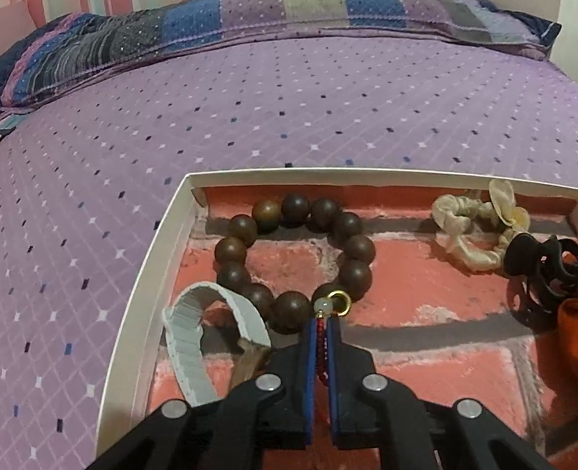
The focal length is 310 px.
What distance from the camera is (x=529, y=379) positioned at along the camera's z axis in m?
0.116

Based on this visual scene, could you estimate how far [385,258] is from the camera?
0.601ft

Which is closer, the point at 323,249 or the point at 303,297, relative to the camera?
the point at 303,297

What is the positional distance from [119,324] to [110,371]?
0.061 metres

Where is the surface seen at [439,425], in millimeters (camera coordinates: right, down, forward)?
(37, 48, 59)

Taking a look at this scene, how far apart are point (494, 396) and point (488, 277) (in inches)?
3.11

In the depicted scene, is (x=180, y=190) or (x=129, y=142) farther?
(x=129, y=142)

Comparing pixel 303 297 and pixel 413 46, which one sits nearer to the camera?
pixel 303 297

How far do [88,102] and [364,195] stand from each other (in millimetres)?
646

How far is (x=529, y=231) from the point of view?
18.5 centimetres

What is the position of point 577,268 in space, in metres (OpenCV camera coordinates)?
(0.162, 0.018, 0.114)

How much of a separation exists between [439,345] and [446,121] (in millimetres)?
275

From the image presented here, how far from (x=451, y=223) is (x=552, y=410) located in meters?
0.134

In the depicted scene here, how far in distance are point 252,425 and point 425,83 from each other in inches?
19.23

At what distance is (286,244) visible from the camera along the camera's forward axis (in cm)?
19.6

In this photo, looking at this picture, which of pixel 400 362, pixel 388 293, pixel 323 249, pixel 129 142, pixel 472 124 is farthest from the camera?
pixel 129 142

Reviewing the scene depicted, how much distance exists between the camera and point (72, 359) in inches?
5.83

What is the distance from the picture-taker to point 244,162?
266 mm

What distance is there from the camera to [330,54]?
0.531 metres

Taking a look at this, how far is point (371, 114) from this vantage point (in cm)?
31.6

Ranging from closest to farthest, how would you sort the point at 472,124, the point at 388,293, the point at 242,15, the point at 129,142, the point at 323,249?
1. the point at 388,293
2. the point at 323,249
3. the point at 472,124
4. the point at 129,142
5. the point at 242,15

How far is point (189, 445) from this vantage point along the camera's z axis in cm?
5.7

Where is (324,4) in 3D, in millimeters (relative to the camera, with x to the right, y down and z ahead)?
(77, -606, 633)
